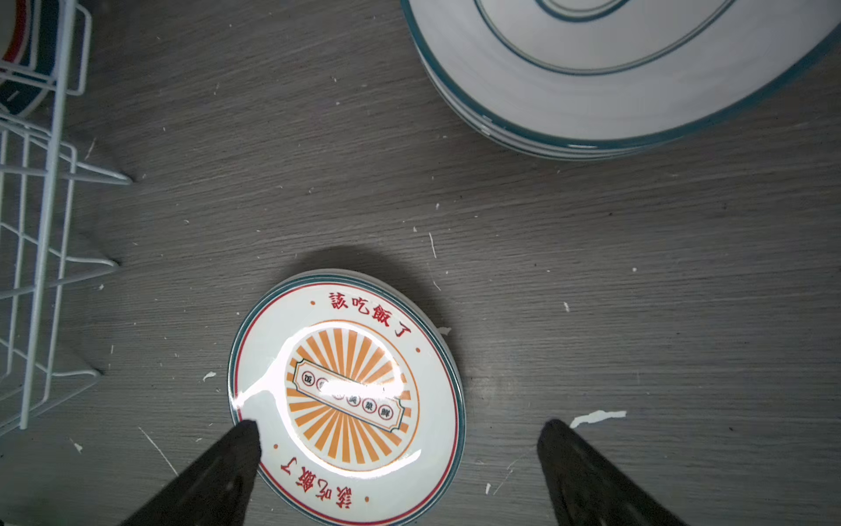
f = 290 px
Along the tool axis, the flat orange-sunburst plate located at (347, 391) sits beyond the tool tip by 8.7 cm.
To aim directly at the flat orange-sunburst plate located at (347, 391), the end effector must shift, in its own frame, down.
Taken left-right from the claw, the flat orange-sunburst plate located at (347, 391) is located 4.2 cm to the left.
